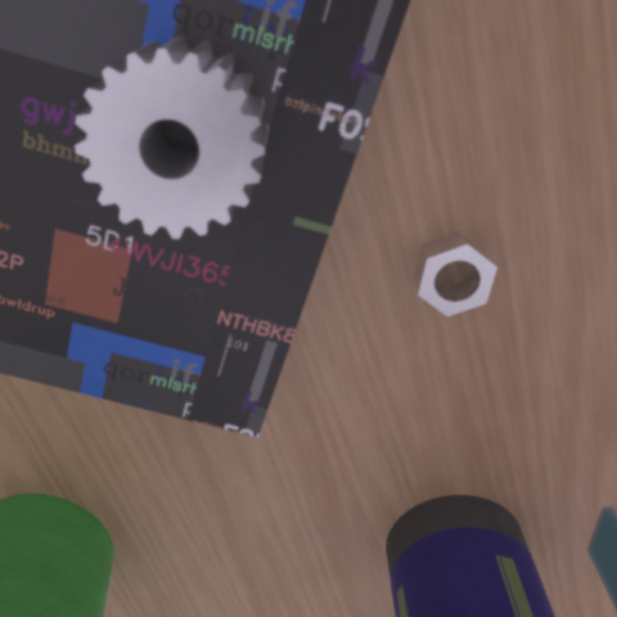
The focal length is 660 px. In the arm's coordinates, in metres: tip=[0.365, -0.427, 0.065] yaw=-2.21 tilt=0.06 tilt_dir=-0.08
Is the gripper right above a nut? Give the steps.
Nut: pixel (462, 291)
Spot straight below the gripper: (287, 242)
Gap right in the picture ≈ 0.050 m
Gap up in the picture ≈ -0.018 m
Picture right, in the arm's axes = (cos(yaw), sin(yaw)) = (cos(-2.21), sin(-2.21)) = (-0.597, -0.803)
Picture up, in the arm's axes = (-sin(yaw), cos(yaw)) = (0.803, -0.597)
Move = gap right * picture right + gap up * picture up = 0.050 * (-0.597, -0.803) + (-0.018) * (0.803, -0.597) = (-0.044, -0.029) m
Target = tip + move = (0.365, -0.427) + (-0.044, -0.029) = (0.321, -0.456) m
Distance to move = sqrt((-0.044)^2 + (-0.029)^2) = 0.053 m
Lined up (within 0.02 m)? 0.053 >= 0.02, so no
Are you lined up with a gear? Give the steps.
Gear: pixel (149, 160)
Spot straight below the gripper: (287, 242)
Gap right in the picture ≈ -0.030 m
Gap up in the picture ≈ 0.026 m
Picture right, in the arm's axes = (cos(yaw), sin(yaw)) = (cos(-2.21), sin(-2.21)) = (-0.597, -0.803)
Picture up, in the arm's axes = (-sin(yaw), cos(yaw)) = (0.803, -0.597)
Move = gap right * picture right + gap up * picture up = -0.030 * (-0.597, -0.803) + 0.026 * (0.803, -0.597) = (0.039, 0.009) m
Target = tip + move = (0.365, -0.427) + (0.039, 0.009) = (0.404, -0.418) m
Distance to move = sqrt(0.039^2 + 0.009^2) = 0.040 m
Lined up (within 0.02 m)? 0.040 >= 0.02, so no
